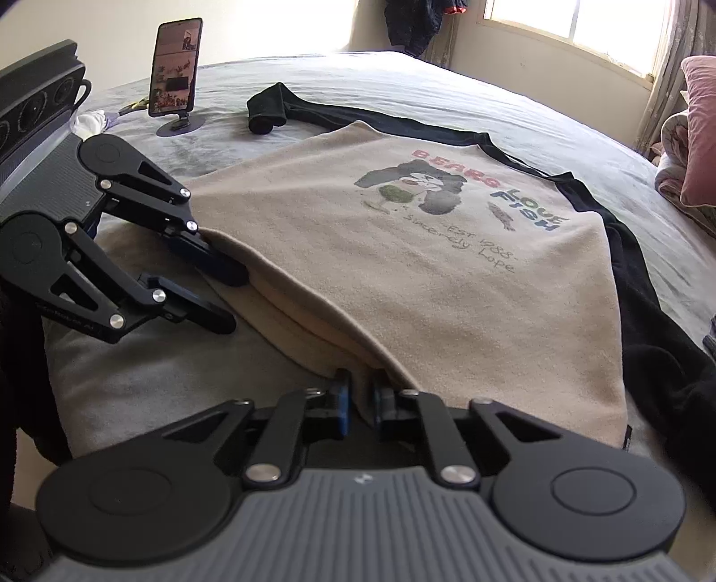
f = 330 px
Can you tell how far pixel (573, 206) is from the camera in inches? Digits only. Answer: 13.4
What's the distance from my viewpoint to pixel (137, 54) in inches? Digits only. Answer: 41.6
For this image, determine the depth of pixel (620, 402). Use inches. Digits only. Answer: 5.3
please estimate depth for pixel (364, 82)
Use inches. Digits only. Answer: 29.0
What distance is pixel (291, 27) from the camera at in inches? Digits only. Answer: 62.4
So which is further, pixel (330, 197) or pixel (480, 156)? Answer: pixel (480, 156)
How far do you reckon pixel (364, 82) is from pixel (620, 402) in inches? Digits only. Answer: 34.2
